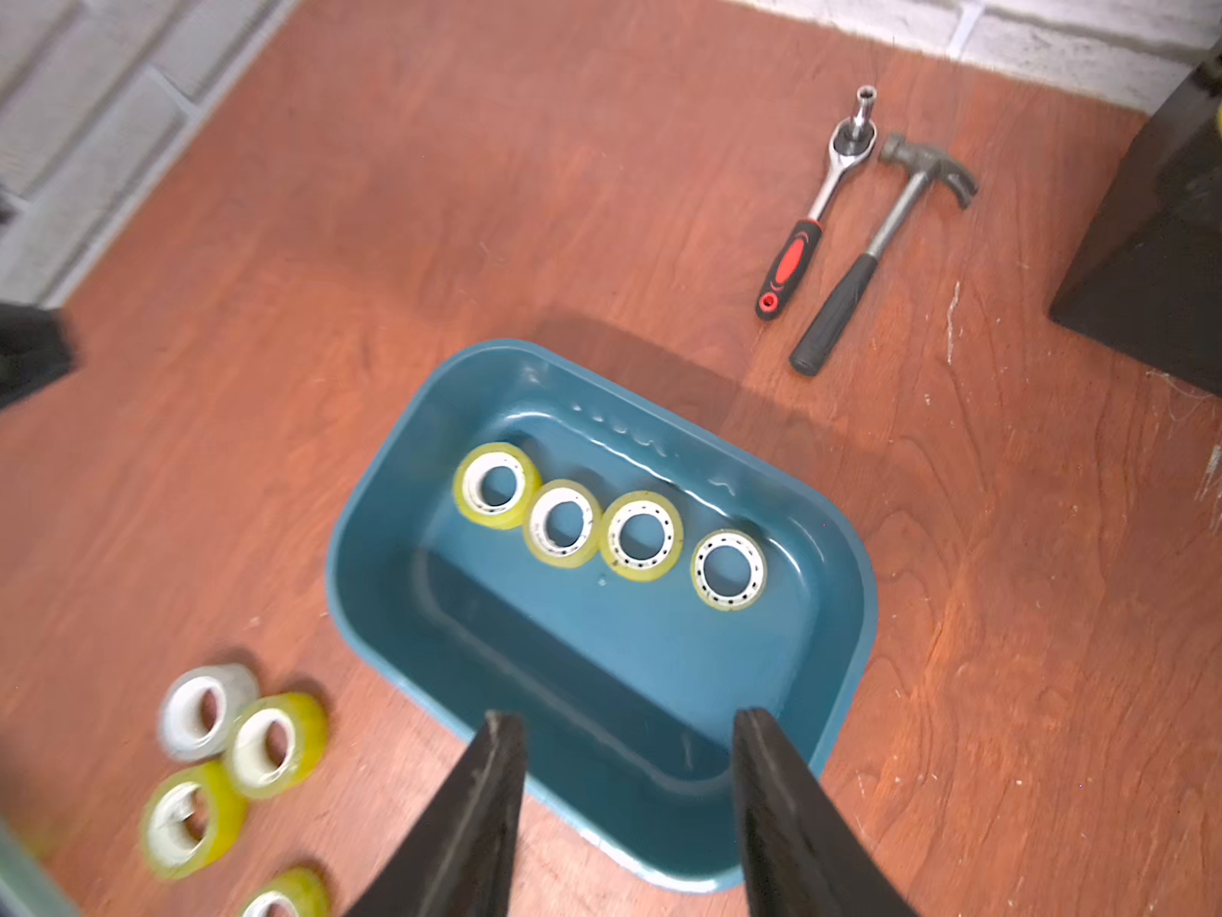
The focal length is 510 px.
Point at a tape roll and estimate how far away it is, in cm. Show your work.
Location: (174, 848)
Edge pixels: (163, 782), (215, 860)
Size in pixels = sqrt((215 - 163)**2 + (860 - 782)**2) = 94 px
True size ~ 5.0 cm
Distance from the camera = focal length * true size / size in pixels = 510 * 5.0 / 94 = 27.1 cm
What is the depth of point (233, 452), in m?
0.352
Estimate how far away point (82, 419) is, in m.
0.374
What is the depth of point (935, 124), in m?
0.355
